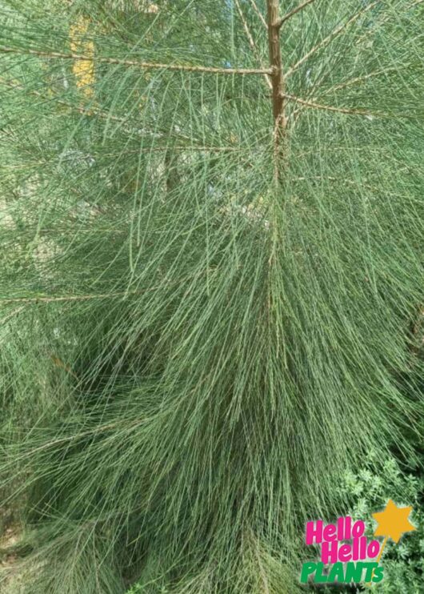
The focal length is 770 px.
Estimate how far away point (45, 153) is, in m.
2.40
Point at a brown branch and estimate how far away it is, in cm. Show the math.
Location: (332, 107)
Edge pixels: (284, 98), (388, 116)
Size in pixels = √((388 - 284)² + (116 - 98)²) = 106 px
Real size ≈ 25.0 cm
Distance from the camera = focal length × real size / size in pixels = 770 × 25.0 / 106 = 181.6 cm
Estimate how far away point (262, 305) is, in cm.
198.0
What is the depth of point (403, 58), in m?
1.85
